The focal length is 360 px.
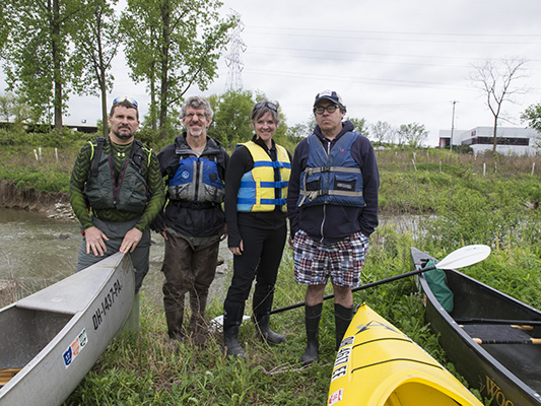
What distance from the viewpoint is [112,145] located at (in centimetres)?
256

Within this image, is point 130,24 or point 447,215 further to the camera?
point 130,24

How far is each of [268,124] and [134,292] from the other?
1700 mm

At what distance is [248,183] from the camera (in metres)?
2.51

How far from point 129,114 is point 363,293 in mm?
2627

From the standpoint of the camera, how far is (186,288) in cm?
272

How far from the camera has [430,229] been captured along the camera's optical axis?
541cm

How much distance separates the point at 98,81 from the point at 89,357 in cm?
1958

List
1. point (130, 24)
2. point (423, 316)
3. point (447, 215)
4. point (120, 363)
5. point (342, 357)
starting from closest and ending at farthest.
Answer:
point (342, 357)
point (120, 363)
point (423, 316)
point (447, 215)
point (130, 24)

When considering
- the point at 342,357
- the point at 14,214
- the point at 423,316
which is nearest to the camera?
the point at 342,357

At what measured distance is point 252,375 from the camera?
241 centimetres

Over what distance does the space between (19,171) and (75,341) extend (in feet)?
45.5

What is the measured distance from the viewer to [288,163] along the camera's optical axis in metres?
2.70

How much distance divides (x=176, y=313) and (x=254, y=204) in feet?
3.52

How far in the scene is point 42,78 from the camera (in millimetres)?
16592

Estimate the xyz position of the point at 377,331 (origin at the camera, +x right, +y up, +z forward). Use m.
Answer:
(0.64, -0.77, 2.12)

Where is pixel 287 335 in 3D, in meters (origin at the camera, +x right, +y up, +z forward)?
(0.15, -1.16, 3.12)

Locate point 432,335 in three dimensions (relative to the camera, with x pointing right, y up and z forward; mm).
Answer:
(1231, -1003, 2684)

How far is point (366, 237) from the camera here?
244cm

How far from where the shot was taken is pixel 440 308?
2633mm

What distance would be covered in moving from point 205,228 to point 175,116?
15134 millimetres

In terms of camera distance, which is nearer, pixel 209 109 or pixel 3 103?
pixel 209 109

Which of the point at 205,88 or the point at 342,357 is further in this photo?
the point at 205,88
